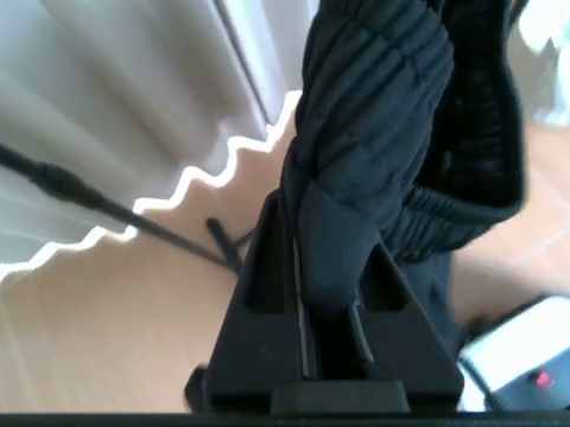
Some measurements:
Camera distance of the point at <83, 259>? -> 140.1 centimetres
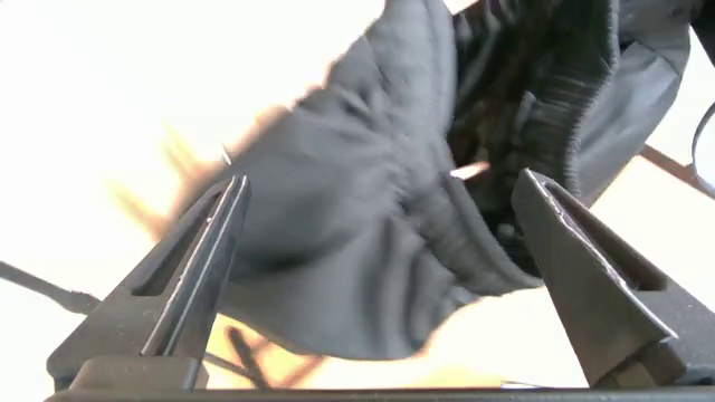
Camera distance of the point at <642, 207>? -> 140.0 centimetres
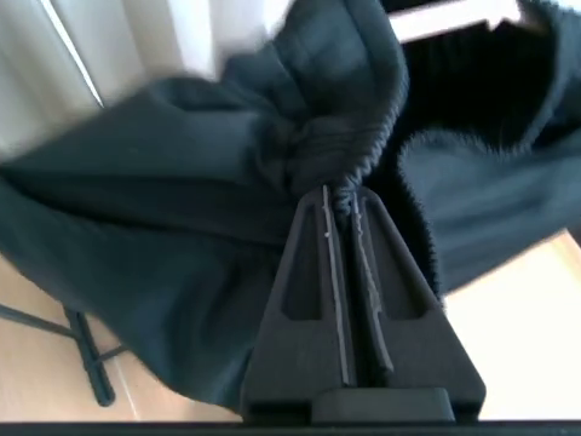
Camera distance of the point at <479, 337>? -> 130.4 centimetres
